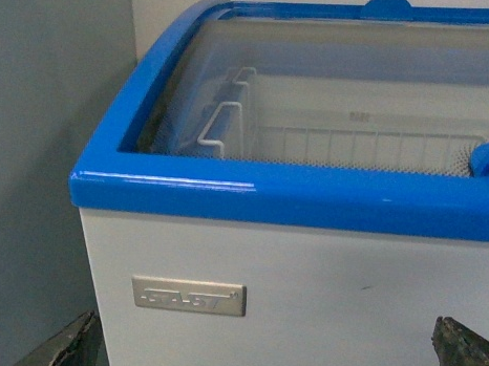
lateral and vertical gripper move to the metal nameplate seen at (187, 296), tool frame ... 3.6cm to the left and 9.6cm down
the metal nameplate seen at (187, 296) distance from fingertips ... 17.2cm
